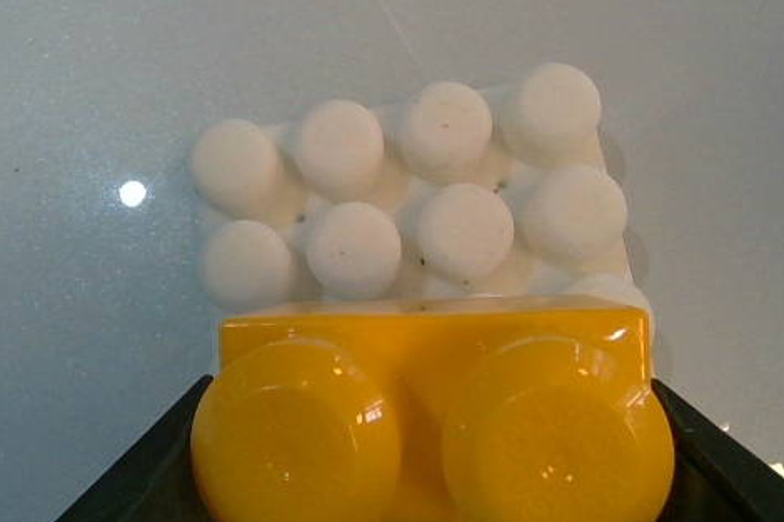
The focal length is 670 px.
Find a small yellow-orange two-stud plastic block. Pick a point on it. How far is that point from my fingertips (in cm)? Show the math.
Where the fingertips would meet: pixel (426, 401), depth ≈ 10.2 cm
Small yellow-orange two-stud plastic block: pixel (504, 417), depth ≈ 7.5 cm
Ahead = object depth - fingertip depth = 7.5 - 10.2 = -2.7 cm
Right of the fingertips ≈ 0.7 cm
Down from the fingertips ≈ -0.4 cm
Distance = √(ahead² + right² + down²) = √((-2.7)² + 0.7² + (-0.4)²) = 2.8 cm
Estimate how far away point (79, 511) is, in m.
0.070
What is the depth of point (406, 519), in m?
0.091
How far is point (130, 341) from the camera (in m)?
0.206
